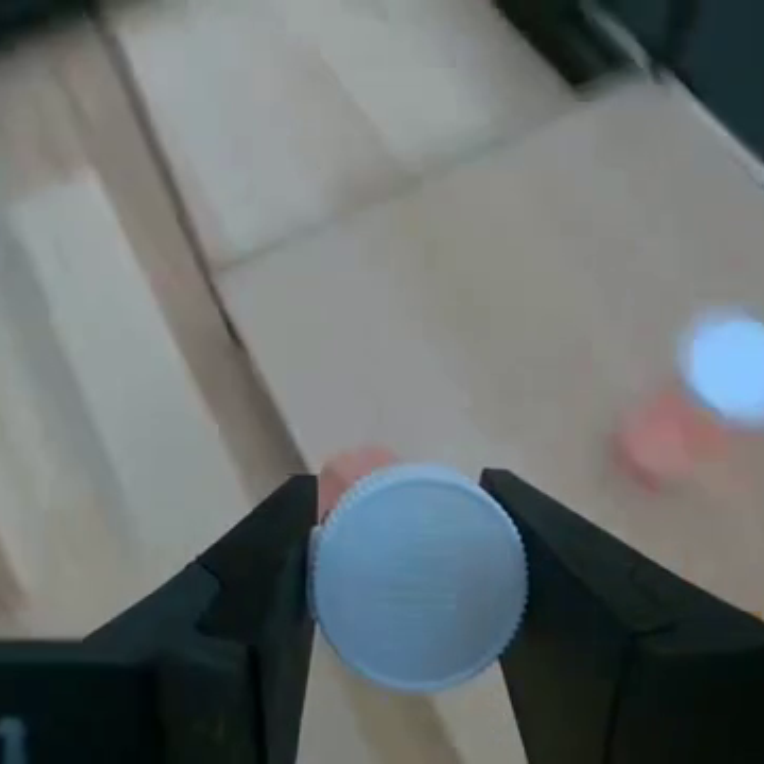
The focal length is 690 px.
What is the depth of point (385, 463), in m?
0.21
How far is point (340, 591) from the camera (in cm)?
8.1
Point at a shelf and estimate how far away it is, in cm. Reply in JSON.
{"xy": [554, 276], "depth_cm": 23.1}
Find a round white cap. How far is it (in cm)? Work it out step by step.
Location: (332, 574)
Edge pixels: (400, 691), (434, 462)
Apparent span = √((434 - 400)² + (691 - 462)²) = 232 px
True span ≈ 2.7 cm
Distance = focal length × true span / apparent span = 690 × 2.7 / 232 = 8.0 cm
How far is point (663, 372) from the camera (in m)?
0.22
